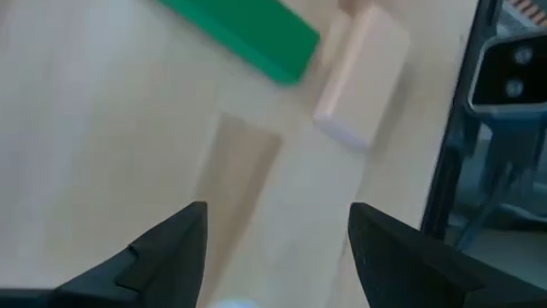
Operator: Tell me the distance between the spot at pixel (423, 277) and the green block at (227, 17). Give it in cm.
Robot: 11.3
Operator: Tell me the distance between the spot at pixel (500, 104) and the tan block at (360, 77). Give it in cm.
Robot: 8.4
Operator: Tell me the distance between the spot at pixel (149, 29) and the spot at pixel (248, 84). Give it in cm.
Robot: 4.6
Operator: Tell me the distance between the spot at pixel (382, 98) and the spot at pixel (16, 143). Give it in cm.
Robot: 15.6
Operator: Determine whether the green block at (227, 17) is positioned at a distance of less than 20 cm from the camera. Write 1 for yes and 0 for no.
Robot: 1
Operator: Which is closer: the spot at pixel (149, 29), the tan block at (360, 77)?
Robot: spot at pixel (149, 29)
